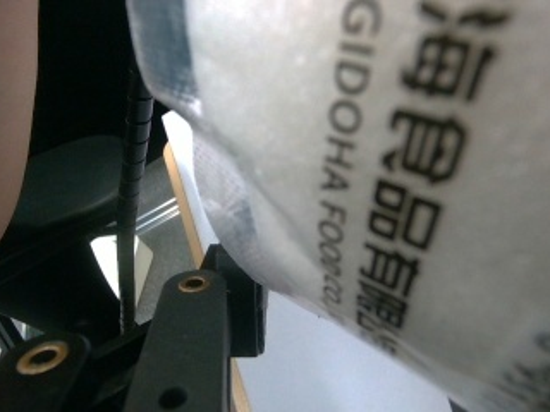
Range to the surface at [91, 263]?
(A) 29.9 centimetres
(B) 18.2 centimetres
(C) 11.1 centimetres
A
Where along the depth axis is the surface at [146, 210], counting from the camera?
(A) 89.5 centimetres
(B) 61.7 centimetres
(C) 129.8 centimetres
C
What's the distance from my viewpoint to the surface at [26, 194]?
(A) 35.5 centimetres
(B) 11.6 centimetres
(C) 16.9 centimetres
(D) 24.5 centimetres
D
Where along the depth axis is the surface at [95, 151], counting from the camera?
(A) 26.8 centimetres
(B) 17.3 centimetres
A
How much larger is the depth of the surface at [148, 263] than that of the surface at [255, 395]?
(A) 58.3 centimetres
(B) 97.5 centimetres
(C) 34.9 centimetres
B
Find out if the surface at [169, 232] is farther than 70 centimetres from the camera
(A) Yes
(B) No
A
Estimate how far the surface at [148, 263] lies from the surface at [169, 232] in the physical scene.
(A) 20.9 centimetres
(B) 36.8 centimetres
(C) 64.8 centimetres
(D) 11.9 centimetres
D
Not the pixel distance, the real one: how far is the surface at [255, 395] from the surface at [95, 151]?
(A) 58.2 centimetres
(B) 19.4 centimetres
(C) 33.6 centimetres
B
